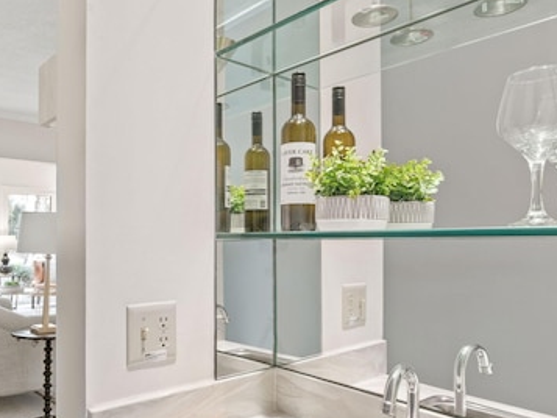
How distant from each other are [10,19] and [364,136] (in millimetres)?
3284

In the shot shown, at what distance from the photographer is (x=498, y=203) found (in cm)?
103

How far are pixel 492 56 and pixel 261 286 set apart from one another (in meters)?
0.72

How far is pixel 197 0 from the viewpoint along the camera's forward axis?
111cm

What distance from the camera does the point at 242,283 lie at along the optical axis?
4.18 feet

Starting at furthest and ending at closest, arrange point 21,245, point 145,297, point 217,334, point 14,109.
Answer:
point 14,109 → point 21,245 → point 217,334 → point 145,297

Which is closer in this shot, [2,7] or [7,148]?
[2,7]

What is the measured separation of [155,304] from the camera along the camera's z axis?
0.97 metres

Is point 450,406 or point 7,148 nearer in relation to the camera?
point 450,406

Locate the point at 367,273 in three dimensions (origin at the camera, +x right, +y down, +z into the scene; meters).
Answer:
(0.20, 0.16, 1.19)

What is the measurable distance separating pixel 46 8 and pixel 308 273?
10.1 ft

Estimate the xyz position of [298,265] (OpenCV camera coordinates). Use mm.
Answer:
(47, 153, 1299)

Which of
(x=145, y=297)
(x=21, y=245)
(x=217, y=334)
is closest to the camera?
(x=145, y=297)

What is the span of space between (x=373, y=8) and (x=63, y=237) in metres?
0.80

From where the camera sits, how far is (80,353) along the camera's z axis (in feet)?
2.84

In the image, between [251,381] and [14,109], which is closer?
[251,381]

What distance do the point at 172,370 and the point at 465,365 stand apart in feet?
1.89

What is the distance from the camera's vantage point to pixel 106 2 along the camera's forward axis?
92cm

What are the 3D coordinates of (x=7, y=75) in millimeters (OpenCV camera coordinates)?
(-2701, -1338, 4502)

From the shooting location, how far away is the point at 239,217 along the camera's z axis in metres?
1.25

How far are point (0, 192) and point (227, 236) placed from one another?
24.4 ft

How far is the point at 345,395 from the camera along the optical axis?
108 cm

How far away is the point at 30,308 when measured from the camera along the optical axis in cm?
735
